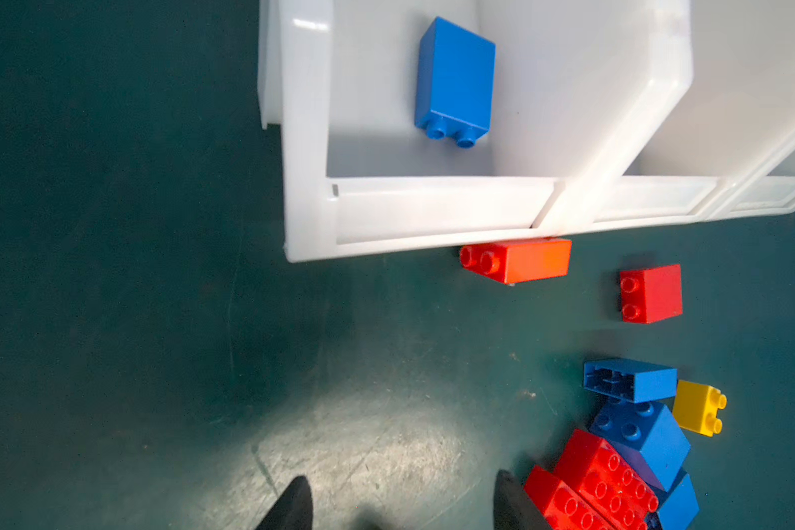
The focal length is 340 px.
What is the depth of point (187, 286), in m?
0.12
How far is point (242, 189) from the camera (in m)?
0.13
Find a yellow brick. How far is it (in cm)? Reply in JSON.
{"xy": [699, 400], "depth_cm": 23.8}
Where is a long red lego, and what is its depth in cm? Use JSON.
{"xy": [592, 468], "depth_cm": 18.9}
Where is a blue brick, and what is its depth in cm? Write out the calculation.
Location: (454, 74)
Edge pixels: (417, 80), (492, 85)
Apparent size = √((492 − 417)² + (85 − 80)²) = 75 px
True size ≈ 3.4 cm
Distance from the camera = focal length × true size ÷ apparent size = 340 × 3.4 ÷ 75 = 15.4 cm
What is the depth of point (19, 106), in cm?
10.5
